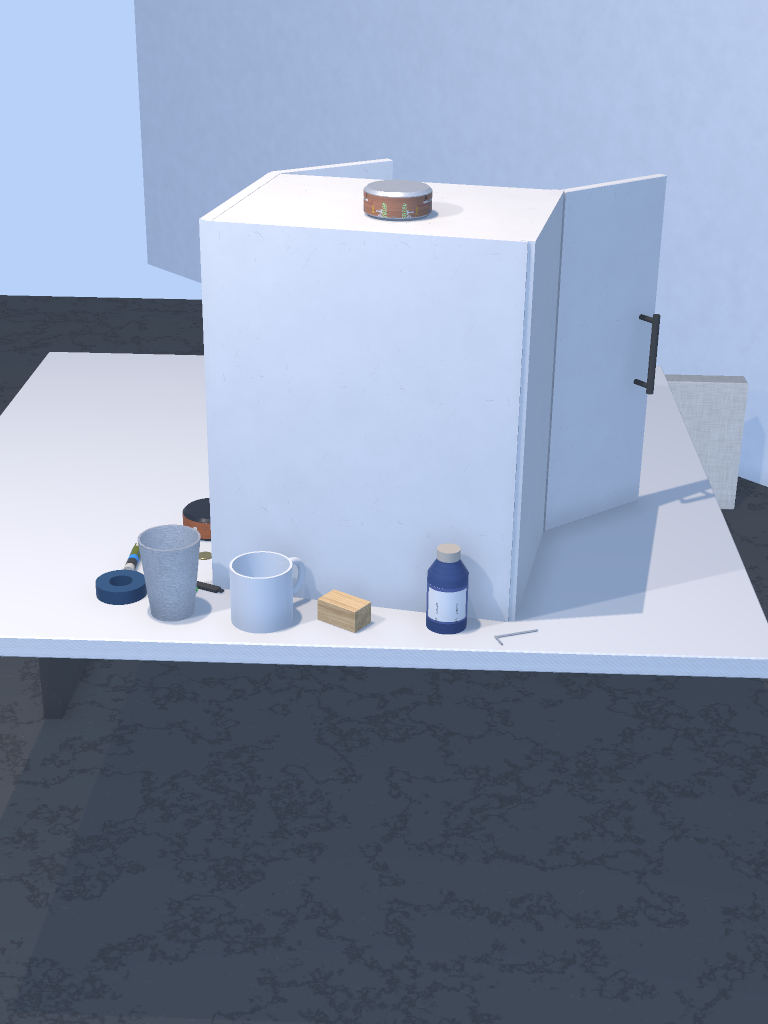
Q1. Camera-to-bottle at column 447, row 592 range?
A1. 1.90 m

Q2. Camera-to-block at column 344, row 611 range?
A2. 1.93 m

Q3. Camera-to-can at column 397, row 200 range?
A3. 1.83 m

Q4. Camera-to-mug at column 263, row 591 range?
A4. 1.90 m

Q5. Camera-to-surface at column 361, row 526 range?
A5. 1.95 m

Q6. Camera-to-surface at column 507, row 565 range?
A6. 1.93 m

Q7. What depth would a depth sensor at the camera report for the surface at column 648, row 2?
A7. 4.57 m

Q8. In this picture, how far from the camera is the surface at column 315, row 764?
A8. 3.26 m

